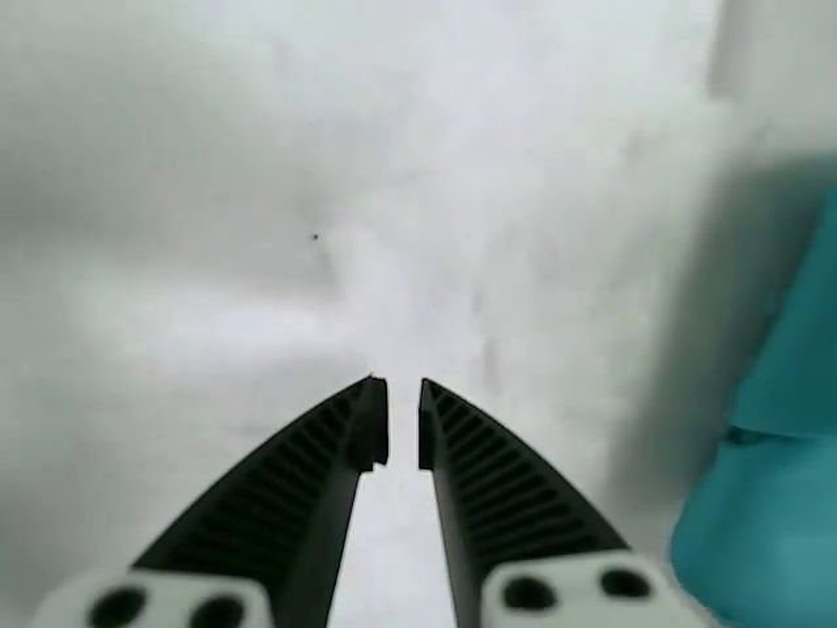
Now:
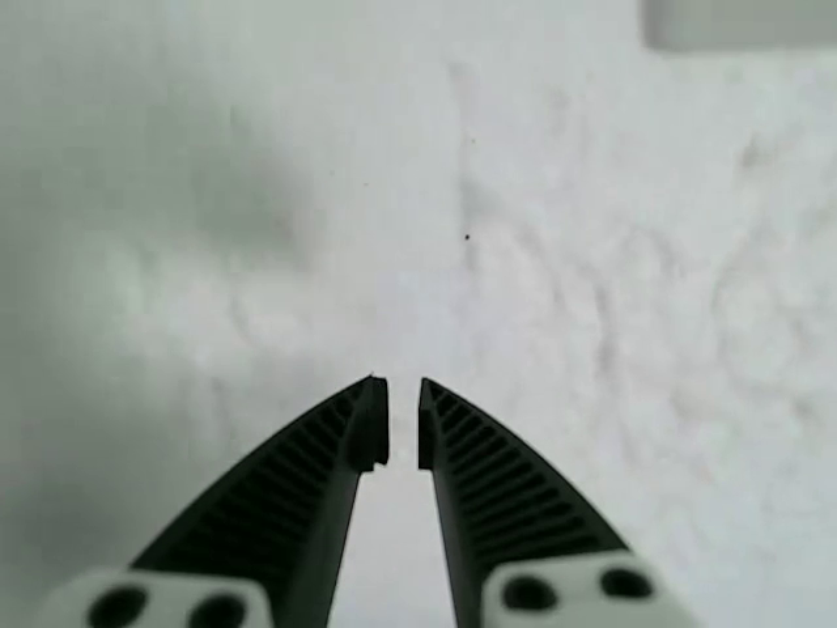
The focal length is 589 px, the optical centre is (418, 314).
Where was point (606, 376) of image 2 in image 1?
[492, 382]
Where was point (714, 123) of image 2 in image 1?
[588, 111]
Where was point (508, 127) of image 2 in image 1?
[349, 114]
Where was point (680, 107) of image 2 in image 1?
[547, 92]
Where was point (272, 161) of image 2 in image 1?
[82, 152]
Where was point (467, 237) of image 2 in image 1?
[321, 236]
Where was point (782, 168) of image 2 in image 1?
[671, 161]
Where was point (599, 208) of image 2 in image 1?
[465, 206]
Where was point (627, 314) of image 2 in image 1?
[508, 319]
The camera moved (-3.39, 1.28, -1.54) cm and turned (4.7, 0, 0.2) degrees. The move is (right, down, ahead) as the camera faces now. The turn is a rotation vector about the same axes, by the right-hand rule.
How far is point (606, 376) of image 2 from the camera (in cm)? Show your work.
Same point in image 1: (492, 382)
Lens distortion: small
Corrected for the turn = (492, 382) rotated by (-4.7, 0, -0.2) degrees = (493, 431)
Parallax in x = 493 - 606 = -113 px
Pixels from centre = 493 - 418 = 75 px
Depth = (focal length * move right - pixels from centre * move ahead) / parallax = (589 * (-3.39) - 75 * (-1.54)) / (-113) = (-1996.71 - (-115.5)) / (-113) = -1881.21 / (-113) = 16.6 cm
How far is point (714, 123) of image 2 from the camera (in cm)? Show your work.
Same point in image 1: (588, 111)
Lens distortion: small
Corrected for the turn = (588, 111) rotated by (-4.7, 0, -0.2) degrees = (583, 163)
Parallax in x = 583 - 714 = -131 px
Pixels from centre = 583 - 418 = 165 px
Depth = (focal length * move right - pixels from centre * move ahead) / parallax = (589 * (-3.39) - 165 * (-1.54)) / (-131) = (-1996.71 - (-254.1)) / (-131) = -1742.61 / (-131) = 13.3 cm
